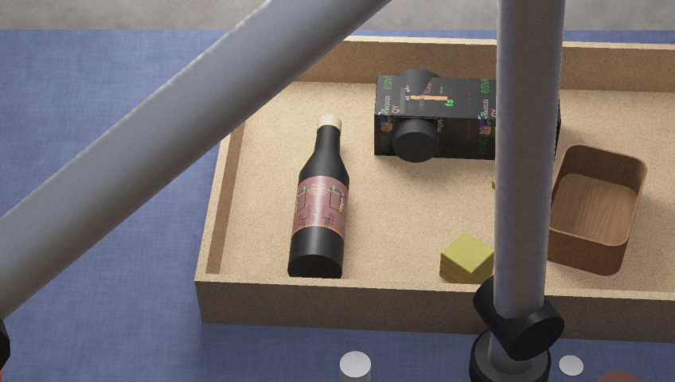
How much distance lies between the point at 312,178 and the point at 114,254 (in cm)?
24.4

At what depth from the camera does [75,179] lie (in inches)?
25.53

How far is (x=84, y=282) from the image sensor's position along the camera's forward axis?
1.268m

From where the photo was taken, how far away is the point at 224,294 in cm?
118.6

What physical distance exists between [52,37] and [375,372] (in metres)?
0.700

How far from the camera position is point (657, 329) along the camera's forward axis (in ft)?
3.874

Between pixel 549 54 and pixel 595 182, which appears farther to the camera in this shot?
pixel 595 182

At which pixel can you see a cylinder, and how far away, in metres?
(355,368), 1.158 metres

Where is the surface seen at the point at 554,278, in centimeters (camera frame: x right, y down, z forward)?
(24.2, 9.7, 125.5)

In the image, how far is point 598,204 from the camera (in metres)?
1.322

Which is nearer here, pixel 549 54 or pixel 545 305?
pixel 549 54

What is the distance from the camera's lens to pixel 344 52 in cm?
144.0

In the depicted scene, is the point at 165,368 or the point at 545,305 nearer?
the point at 545,305

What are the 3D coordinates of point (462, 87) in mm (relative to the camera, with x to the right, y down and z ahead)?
(151, -126, 1365)

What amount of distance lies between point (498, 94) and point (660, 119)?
2.071 feet

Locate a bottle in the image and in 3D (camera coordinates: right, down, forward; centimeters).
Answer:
(321, 208), at (-1.8, 1.9, 125.2)

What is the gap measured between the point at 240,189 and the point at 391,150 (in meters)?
0.190

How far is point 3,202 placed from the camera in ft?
4.435

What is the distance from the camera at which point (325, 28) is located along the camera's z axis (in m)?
0.660
